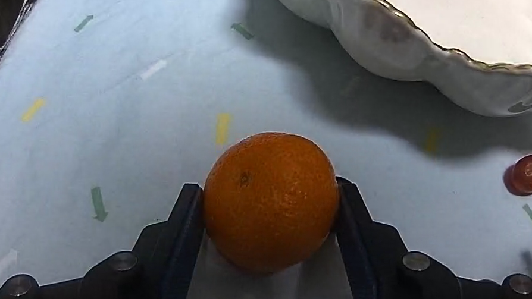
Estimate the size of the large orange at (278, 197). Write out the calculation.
Actual size ≈ 4.4 cm
Opposite edges: (207, 234), (334, 170)
Size in pixels = √((334 − 207)² + (234 − 170)²) = 142 px
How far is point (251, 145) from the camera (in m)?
0.12
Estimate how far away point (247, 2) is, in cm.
20.9
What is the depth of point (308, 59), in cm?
18.4
